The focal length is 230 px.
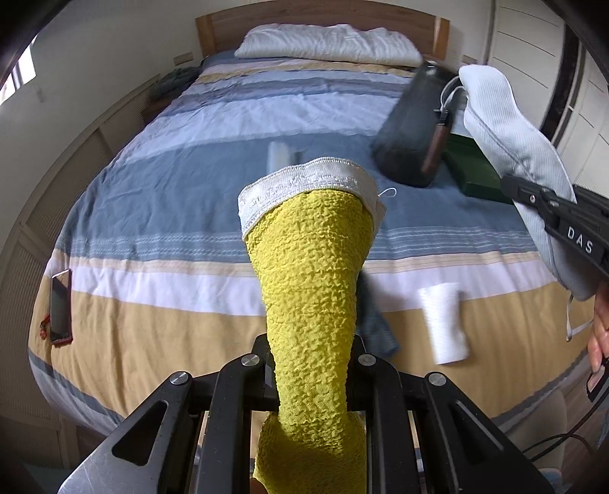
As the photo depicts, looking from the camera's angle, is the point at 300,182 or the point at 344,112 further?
the point at 344,112

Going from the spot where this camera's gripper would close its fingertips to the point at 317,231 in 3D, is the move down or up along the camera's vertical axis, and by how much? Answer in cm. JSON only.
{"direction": "up", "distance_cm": 4.5}

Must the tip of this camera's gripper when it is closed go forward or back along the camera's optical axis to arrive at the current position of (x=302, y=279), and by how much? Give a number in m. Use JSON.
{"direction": "back", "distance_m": 0.049}

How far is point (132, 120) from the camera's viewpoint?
1.107 meters

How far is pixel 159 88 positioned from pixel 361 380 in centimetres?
203.4

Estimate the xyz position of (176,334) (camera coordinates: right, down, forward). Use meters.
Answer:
(-0.165, 0.098, 0.258)

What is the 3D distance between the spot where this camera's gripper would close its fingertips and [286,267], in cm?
5.5

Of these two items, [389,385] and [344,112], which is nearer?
[389,385]

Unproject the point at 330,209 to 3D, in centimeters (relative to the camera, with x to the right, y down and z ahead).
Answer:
(1.1, -2.0, 9.2)

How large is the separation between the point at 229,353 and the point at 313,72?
119.7 centimetres

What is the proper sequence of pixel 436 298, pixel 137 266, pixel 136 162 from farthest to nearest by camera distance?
1. pixel 136 162
2. pixel 137 266
3. pixel 436 298

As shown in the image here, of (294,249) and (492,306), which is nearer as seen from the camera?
(294,249)

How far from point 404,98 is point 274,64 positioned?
1.089m

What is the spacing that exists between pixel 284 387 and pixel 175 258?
317 millimetres

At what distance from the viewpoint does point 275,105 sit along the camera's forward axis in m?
0.609

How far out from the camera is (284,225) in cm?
9.4

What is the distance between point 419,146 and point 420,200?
9.5cm

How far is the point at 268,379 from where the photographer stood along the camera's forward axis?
0.244ft

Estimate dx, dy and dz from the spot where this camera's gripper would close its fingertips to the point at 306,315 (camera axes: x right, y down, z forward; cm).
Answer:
(0.1, -1.6, -5.5)

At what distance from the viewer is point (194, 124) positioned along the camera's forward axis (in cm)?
58.2

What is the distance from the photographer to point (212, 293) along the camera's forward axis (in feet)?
0.945

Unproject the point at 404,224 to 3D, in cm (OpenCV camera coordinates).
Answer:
(15.2, -5.1, 33.5)

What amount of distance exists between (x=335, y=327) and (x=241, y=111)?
0.737 meters

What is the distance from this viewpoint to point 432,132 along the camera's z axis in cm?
29.0

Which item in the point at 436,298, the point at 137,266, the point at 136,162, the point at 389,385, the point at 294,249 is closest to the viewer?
the point at 389,385

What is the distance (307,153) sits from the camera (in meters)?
0.441

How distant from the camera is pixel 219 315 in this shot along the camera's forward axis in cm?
27.3
